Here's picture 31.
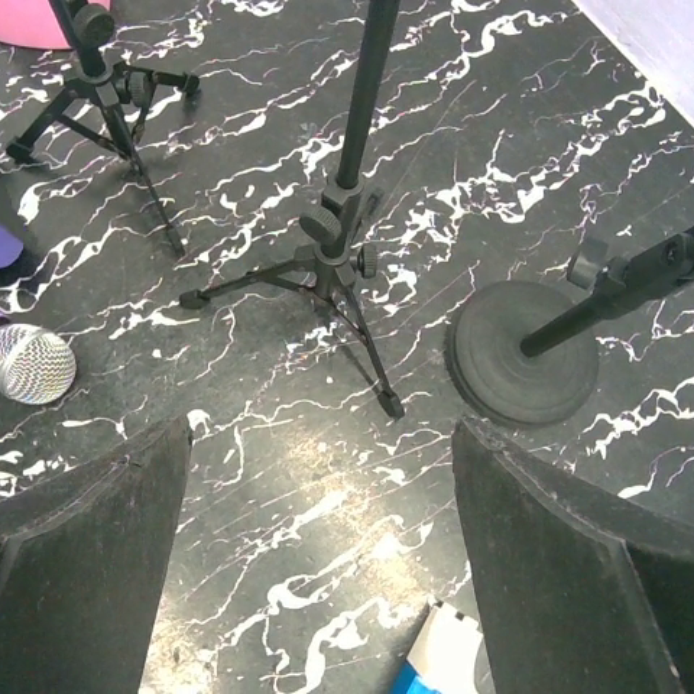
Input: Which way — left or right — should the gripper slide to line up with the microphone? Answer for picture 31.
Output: left
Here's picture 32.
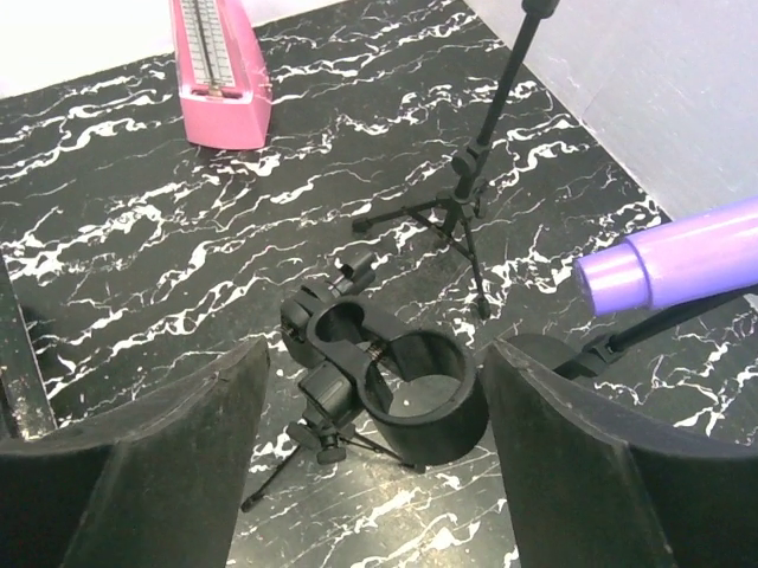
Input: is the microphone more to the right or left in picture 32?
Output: right
